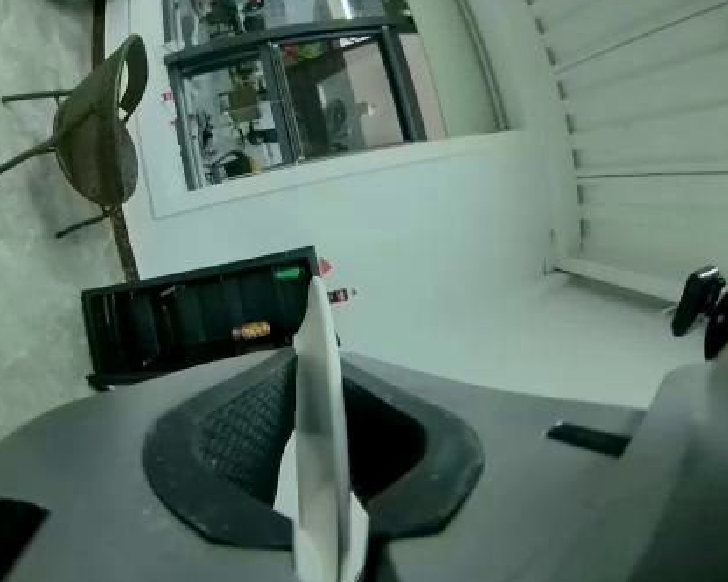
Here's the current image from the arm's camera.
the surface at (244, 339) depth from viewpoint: 42.3 inches
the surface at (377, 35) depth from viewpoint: 49.6 inches
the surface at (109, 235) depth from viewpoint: 37.5 inches
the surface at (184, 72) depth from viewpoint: 41.8 inches
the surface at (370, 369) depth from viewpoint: 4.0 inches
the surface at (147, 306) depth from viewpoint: 37.1 inches
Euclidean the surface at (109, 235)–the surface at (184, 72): 46.7 inches
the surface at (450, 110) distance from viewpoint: 59.1 inches
